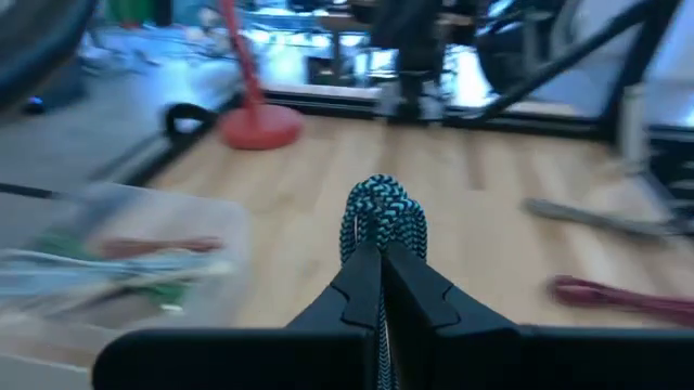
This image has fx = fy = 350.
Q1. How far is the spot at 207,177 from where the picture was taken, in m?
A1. 0.534m.

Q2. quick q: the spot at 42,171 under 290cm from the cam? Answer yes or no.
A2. Yes.

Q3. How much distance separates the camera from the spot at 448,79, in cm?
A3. 70.3cm.

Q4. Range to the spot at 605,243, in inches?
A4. 16.8in.

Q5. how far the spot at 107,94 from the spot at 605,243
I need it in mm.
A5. 3854mm.

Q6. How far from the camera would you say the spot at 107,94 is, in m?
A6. 3.170m.

